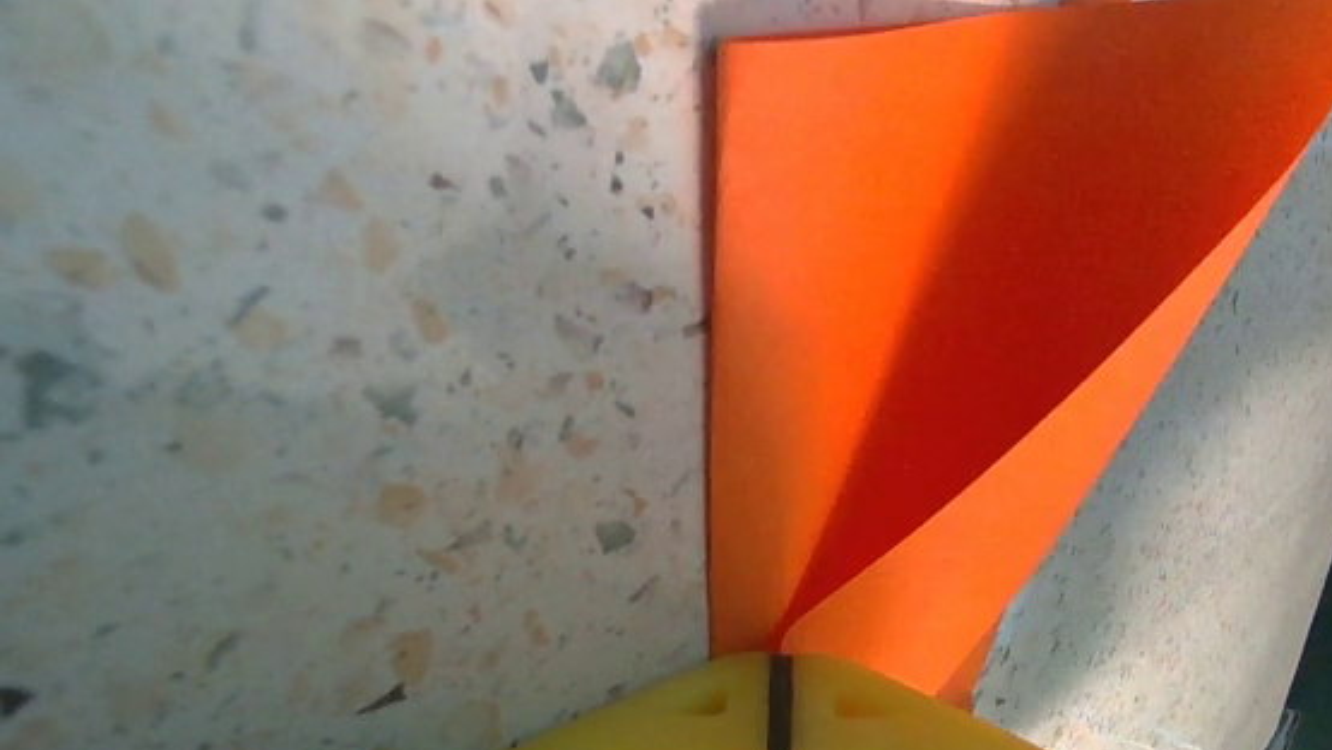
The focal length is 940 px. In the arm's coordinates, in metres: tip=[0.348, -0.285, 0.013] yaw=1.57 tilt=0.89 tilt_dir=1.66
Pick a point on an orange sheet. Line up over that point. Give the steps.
Orange sheet: pixel (986, 219)
Going straight down, the gripper lands at: (752, 688)
Offset right in the picture ≈ 0.030 m
Offset up in the picture ≈ 0.043 m
Picture right, in the arm's axes = (cos(yaw), sin(yaw)) = (cos(1.57), sin(1.57)) = (0.001, 1.000)
Picture up, in the arm's axes = (-sin(yaw), cos(yaw)) = (-1.000, 0.001)
Move = offset right × picture right + offset up × picture up = 0.030 × (0.001, 1.000) + 0.043 × (-1.000, 0.001) = (-0.043, 0.030) m
Goal = tip + move = (0.348, -0.285) + (-0.043, 0.030) = (0.305, -0.255) m
Distance to move = √((-0.043)² + 0.030²) = 0.052 m
Lined up before the move (within 0.02 m)? 0.052 ≥ 0.02, so no
